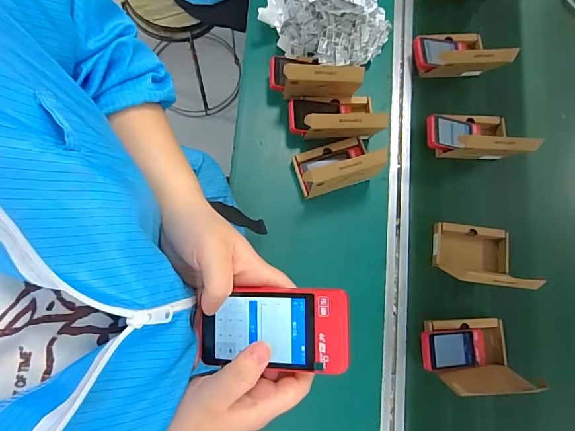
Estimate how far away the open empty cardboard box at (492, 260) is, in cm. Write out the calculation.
Edge pixels: (433, 265), (545, 280)
Physical span ≈ 19.9 cm
Span in the image = √((545 − 433)² + (280 − 265)²) = 113 px
Focal length ≈ 380 px
Depth = focal length × physical span / span in the image = 380 × 19.9 / 113 = 66.9 cm
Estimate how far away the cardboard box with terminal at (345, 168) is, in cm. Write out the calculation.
Edge pixels: (297, 178), (387, 149)
Physical span ≈ 16.3 cm
Span in the image = √((387 − 297)² + (178 − 149)²) = 95 px
Depth = focal length × physical span / span in the image = 380 × 16.3 / 95 = 65.2 cm
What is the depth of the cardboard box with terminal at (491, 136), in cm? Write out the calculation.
Edge pixels: (426, 137), (543, 140)
Physical span ≈ 21.5 cm
Span in the image = √((543 − 426)² + (140 − 137)²) = 117 px
Depth = focal length × physical span / span in the image = 380 × 21.5 / 117 = 69.8 cm
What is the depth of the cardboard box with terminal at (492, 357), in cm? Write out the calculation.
Edge pixels: (424, 321), (547, 389)
Physical span ≈ 23.5 cm
Span in the image = √((547 − 424)² + (389 − 321)²) = 141 px
Depth = focal length × physical span / span in the image = 380 × 23.5 / 141 = 63.3 cm
